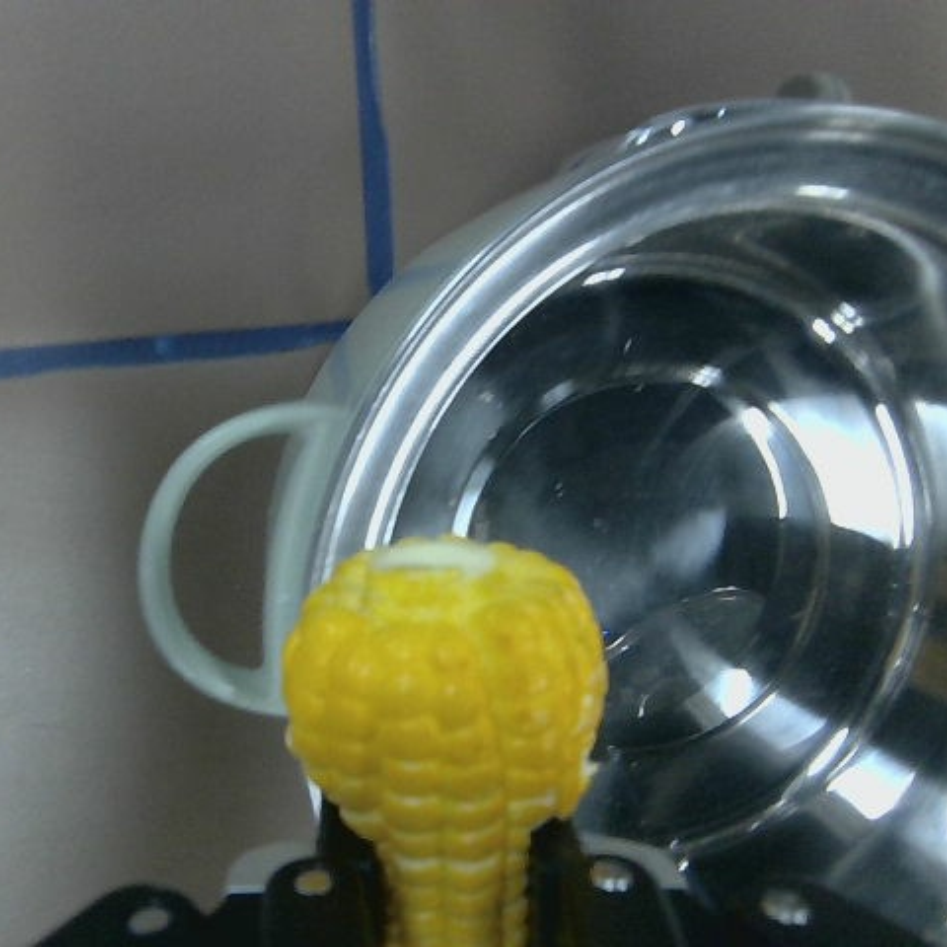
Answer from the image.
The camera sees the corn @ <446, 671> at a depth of 122 mm.
